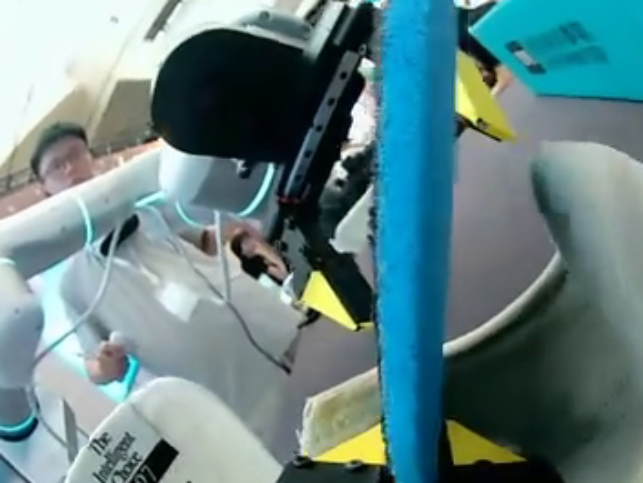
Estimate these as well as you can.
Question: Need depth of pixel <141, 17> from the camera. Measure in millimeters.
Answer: 4508

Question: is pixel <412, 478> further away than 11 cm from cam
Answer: no

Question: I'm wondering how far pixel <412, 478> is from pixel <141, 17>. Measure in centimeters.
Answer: 624.6

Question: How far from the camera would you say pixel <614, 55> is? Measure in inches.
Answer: 8.2

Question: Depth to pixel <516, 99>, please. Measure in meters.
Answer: 0.557

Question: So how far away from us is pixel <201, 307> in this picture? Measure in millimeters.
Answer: 949

